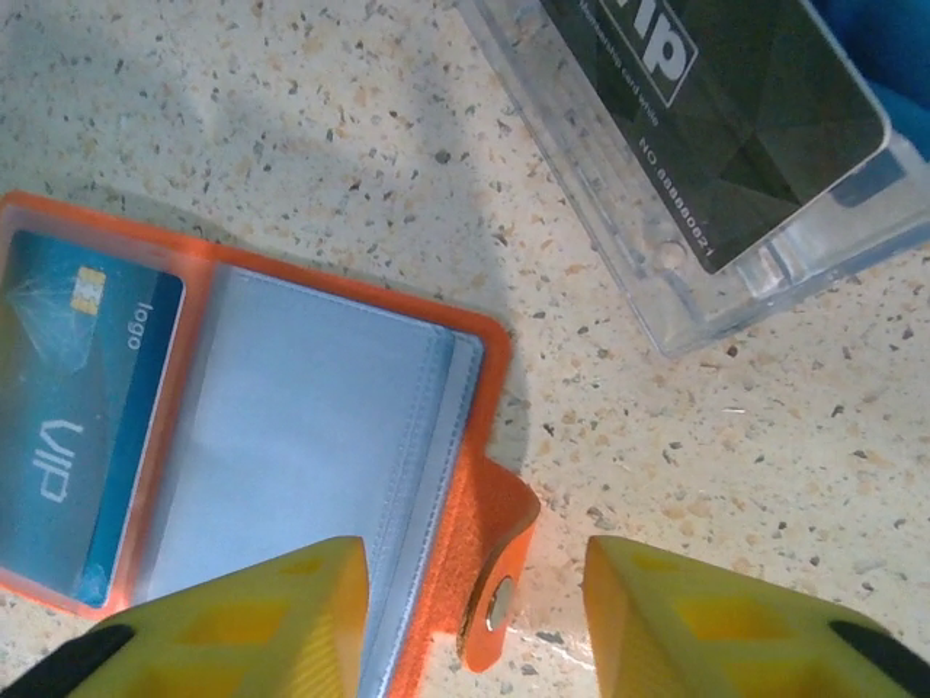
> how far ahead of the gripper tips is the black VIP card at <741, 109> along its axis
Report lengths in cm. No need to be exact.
2
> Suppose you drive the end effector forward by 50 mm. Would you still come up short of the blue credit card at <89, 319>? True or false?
True
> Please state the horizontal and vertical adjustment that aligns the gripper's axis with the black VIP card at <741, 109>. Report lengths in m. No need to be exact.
right: 0.04, up: 0.07
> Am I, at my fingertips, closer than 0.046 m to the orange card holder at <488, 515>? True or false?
True
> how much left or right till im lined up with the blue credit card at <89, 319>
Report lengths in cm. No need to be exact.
left: 10
